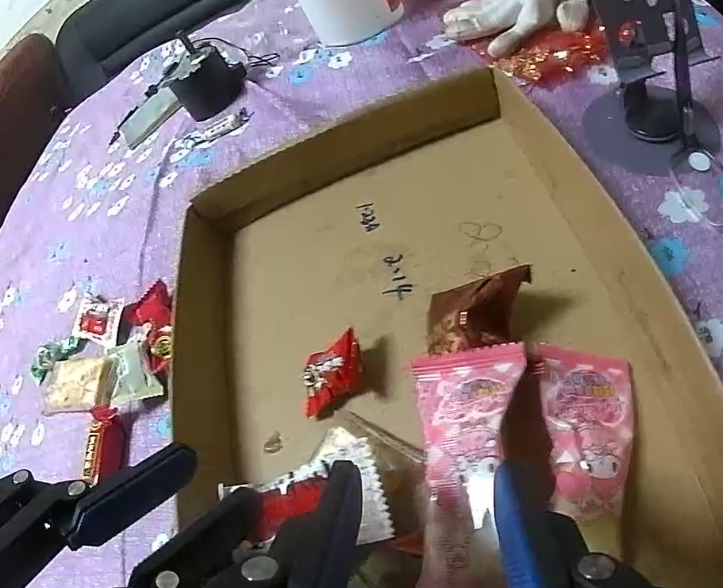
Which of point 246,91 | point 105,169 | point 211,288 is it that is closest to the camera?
point 211,288

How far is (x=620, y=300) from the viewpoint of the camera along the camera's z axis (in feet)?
0.61

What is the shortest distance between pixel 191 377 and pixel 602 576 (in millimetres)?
211

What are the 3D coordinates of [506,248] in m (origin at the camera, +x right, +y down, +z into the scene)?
(0.069, -0.023, 0.226)

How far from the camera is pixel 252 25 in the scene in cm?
53.2

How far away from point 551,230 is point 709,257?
0.08 meters

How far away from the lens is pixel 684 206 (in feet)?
0.66

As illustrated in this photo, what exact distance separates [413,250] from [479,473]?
0.447ft

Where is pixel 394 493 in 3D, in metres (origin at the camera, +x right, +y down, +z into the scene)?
(0.012, 0.078, 0.179)

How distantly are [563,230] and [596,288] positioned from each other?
0.04m

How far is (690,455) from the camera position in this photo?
14.4cm

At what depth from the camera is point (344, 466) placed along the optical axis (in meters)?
0.11

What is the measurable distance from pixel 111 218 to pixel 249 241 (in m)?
0.20

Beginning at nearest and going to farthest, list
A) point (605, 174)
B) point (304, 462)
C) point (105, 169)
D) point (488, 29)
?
point (304, 462)
point (605, 174)
point (488, 29)
point (105, 169)

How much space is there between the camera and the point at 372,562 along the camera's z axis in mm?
163

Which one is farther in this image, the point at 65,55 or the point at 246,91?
the point at 65,55

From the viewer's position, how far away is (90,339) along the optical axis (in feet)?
1.07

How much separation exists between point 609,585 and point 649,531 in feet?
0.34

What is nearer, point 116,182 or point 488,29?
point 488,29

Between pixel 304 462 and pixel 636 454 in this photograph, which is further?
pixel 304 462

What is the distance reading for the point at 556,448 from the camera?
148 millimetres

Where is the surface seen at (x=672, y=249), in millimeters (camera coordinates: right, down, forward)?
(144, -25, 194)

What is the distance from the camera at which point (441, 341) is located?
0.597 ft
